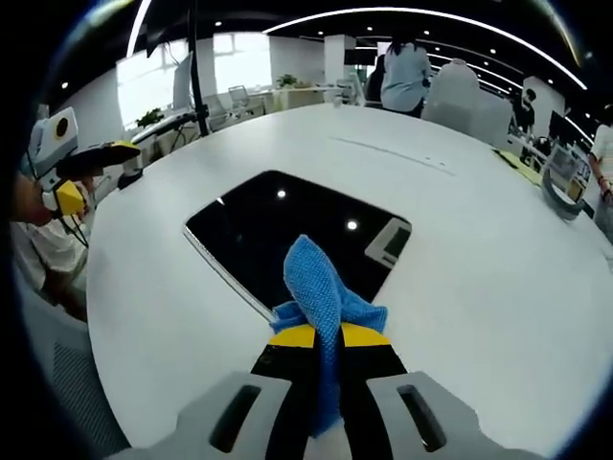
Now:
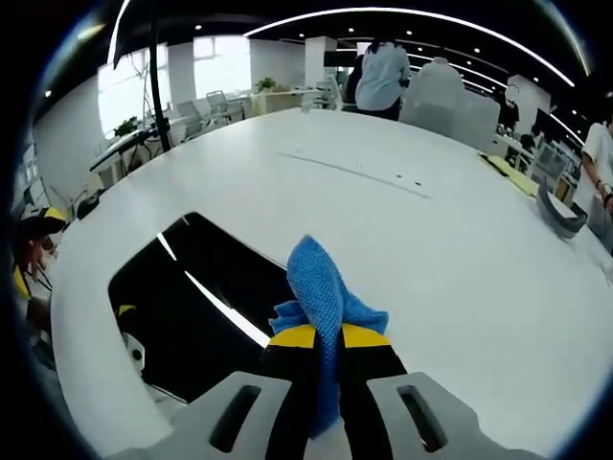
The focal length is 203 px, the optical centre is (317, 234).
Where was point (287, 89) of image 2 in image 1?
[309, 86]
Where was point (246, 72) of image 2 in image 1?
[266, 68]
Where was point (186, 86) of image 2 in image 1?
[207, 81]
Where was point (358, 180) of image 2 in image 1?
[398, 158]
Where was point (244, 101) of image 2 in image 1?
[265, 96]
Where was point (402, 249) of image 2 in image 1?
[437, 200]
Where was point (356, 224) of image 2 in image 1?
[404, 183]
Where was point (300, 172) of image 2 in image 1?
[352, 150]
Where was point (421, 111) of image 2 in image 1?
[441, 110]
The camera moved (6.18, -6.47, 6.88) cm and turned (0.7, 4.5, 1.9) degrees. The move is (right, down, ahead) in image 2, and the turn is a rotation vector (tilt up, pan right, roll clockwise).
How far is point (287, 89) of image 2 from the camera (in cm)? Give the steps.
In image 1: (309, 86)
Lens distortion: too large to triangulate
Depth ≈ 334.5 cm
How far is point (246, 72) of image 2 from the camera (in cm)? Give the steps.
In image 1: (266, 68)
Lens distortion: too large to triangulate
Depth ≈ 368.8 cm
